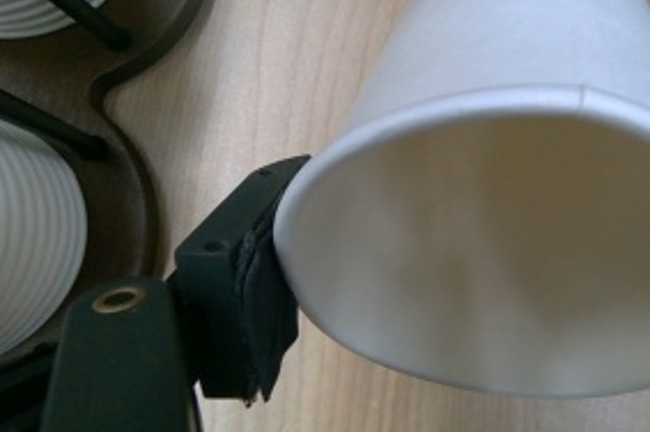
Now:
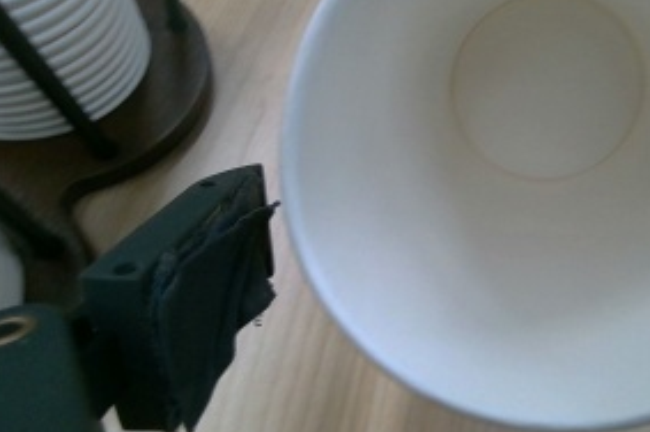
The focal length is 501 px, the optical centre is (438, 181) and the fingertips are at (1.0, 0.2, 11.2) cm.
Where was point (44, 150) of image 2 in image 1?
[56, 46]
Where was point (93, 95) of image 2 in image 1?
out of view
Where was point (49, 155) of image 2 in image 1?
[62, 51]
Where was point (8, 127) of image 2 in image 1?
[8, 25]
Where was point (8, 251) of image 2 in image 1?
[55, 158]
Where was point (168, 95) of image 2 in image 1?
out of view
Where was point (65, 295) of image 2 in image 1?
[121, 191]
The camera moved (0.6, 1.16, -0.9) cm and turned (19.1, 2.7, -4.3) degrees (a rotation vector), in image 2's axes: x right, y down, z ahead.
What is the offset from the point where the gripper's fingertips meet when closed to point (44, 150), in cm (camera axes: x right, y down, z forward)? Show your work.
In image 1: (56, 46)
Lens distortion: small
With the camera's turn undone = (56, 46) rotated by (-19.1, -2.7, 4.3) degrees = (40, 186)
Parallax in y = 186 − 150 = 36 px
Pixels from centre = 186 − 181 = 5 px
Depth = (focal length × move down − pixels from centre × move ahead) ÷ parallax = (501 × 1.16 − 5 × (-0.9)) ÷ 36 = (581.16 − (-4.5)) ÷ 36 = 585.66 ÷ 36 = 16.3 cm
Right of the camera ≈ -13.0 cm
Down from the camera ≈ -1.0 cm
From the fingertips = (right, down, depth) − fingertips = (-13.0, -1.0, 16.3) − (1.0, 0.2, 11.2) = (-14.0, -1.2, 5.1) cm
Between the fingers? no
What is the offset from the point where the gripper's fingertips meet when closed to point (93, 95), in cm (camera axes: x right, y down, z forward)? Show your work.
In image 1: out of view, so can't triangulate
Estimated depth ≈ 17.2 cm
Right of the camera ≈ -12.0 cm
Down from the camera ≈ -3.0 cm
From the fingertips = (right, down, depth) − fingertips = (-12.0, -3.0, 17.2) − (1.0, 0.2, 11.2) = (-13.0, -3.2, 6.0) cm
Between the fingers? no
